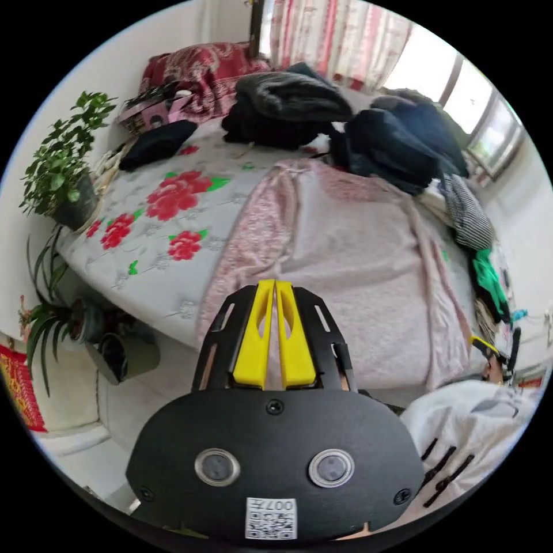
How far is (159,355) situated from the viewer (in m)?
0.949

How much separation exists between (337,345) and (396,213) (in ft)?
1.764

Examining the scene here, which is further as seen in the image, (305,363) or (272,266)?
(272,266)

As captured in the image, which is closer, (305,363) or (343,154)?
(305,363)

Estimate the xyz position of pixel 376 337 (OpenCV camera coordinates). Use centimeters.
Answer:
(19.3, 11.3, 27.8)

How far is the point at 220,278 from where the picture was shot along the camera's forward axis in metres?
0.270

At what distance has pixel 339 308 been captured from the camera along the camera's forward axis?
0.962 feet

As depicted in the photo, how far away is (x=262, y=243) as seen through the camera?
0.980ft

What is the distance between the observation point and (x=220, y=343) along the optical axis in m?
0.073

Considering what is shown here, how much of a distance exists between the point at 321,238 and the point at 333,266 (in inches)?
2.76

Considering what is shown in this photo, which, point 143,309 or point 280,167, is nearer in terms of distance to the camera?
point 143,309

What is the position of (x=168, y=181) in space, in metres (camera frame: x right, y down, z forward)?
(-0.355, -0.314, 0.386)

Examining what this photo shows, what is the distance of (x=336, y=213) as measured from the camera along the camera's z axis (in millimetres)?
379

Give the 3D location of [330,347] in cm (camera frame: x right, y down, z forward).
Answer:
(2.5, 3.3, 7.3)

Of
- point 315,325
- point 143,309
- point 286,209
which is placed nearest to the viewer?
point 315,325

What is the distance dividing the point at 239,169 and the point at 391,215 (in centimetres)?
49.1

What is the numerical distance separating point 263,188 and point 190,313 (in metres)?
0.351

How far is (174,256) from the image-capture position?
298 millimetres

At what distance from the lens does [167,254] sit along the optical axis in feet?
0.977

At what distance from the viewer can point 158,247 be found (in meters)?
0.301

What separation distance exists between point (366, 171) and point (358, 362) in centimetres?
57.4

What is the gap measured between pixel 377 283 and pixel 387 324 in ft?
0.304

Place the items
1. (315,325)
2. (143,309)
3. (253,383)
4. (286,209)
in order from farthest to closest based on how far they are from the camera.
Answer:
1. (286,209)
2. (143,309)
3. (315,325)
4. (253,383)
